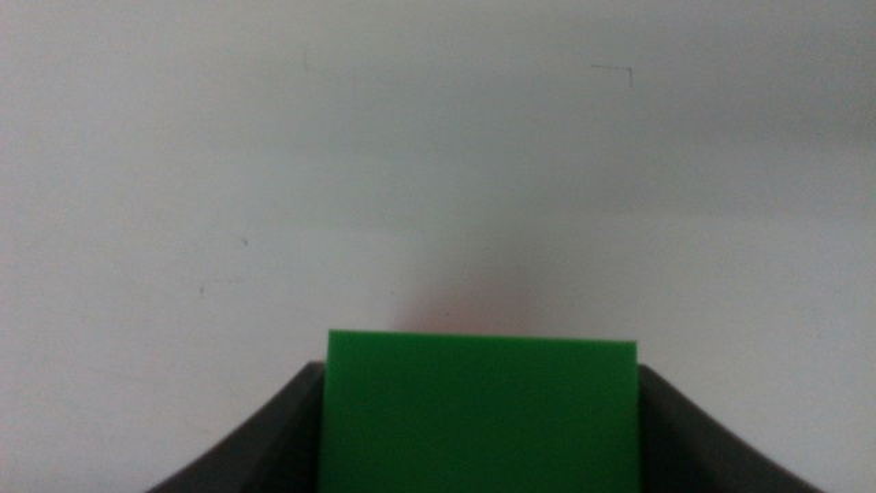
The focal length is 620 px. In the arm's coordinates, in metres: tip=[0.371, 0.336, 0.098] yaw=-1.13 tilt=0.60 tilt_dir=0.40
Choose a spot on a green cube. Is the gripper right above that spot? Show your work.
Green cube: at (478, 410)
Going straight down, the gripper lands at: (472, 410)
Offset right in the picture ≈ 0.000 m
Offset up in the picture ≈ 0.000 m
Picture right, in the arm's axes = (cos(yaw), sin(yaw)) = (cos(-1.13), sin(-1.13)) = (0.427, -0.904)
Picture up, in the arm's axes = (-sin(yaw), cos(yaw)) = (0.904, 0.427)
Move = offset right · picture right + offset up · picture up = 0.000 · (0.427, -0.904) + 0.000 · (0.904, 0.427) = (0.000, 0.000) m
Goal = tip + move = (0.371, 0.336) + (0.000, 0.000) = (0.371, 0.336) m
Distance to move = √(0.000² + 0.000²) = 0.000 m
Lined up (within 0.02 m)? 0.000 < 0.02, so yes
